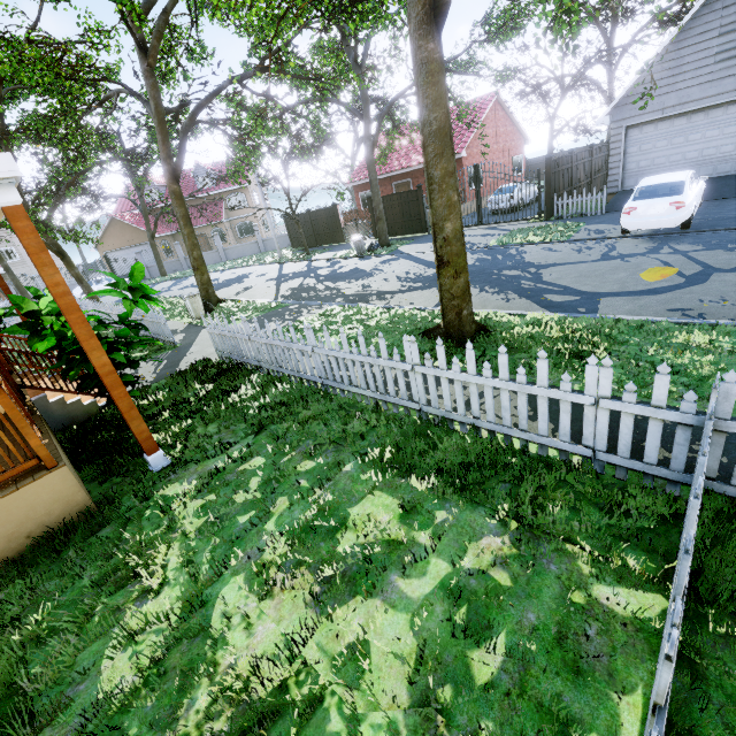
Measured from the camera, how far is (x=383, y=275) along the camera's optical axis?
1425cm

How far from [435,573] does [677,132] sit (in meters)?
19.4

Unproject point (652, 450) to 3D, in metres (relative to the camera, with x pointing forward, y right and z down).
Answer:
(3.12, 2.41, 0.70)

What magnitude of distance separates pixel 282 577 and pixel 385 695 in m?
1.14

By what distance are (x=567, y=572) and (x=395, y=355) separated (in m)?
2.85

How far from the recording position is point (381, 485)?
151 inches

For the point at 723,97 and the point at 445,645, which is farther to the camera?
the point at 723,97

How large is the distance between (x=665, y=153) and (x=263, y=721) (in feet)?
68.0

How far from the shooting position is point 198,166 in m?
39.5

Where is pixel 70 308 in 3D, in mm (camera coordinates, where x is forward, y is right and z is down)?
(4094, -3307, -659)

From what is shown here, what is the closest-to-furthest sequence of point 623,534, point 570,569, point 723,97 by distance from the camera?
1. point 570,569
2. point 623,534
3. point 723,97

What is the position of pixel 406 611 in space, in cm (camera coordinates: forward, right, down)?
(266, 28, 176)

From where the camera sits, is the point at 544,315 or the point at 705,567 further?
the point at 544,315

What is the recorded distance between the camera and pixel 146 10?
1249cm

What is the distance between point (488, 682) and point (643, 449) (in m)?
2.79

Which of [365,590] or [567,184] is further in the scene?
[567,184]

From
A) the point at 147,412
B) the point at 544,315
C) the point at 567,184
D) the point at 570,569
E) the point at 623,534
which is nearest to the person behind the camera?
the point at 570,569

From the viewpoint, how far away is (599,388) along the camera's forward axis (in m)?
3.18

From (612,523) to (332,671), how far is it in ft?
7.92

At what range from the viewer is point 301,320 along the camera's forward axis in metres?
10.6

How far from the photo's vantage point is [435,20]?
492 cm

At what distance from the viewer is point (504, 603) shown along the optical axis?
2574 millimetres

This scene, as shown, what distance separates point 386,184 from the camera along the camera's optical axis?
1102 inches
